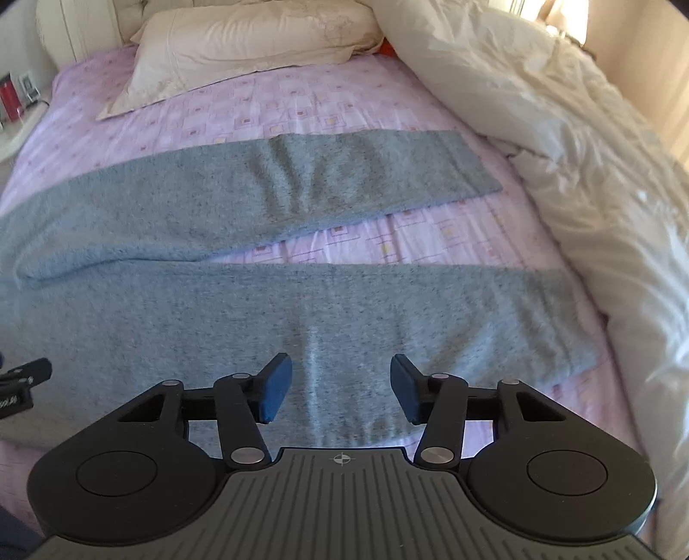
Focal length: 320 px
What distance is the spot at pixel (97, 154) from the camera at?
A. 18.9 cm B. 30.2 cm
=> B
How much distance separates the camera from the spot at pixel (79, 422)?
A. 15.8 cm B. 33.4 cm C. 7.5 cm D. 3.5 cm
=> A
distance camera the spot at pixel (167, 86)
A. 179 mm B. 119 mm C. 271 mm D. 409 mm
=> D
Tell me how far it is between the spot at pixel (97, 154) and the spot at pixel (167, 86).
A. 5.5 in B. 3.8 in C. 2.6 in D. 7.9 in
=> D
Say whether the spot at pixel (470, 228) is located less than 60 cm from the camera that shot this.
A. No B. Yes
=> B
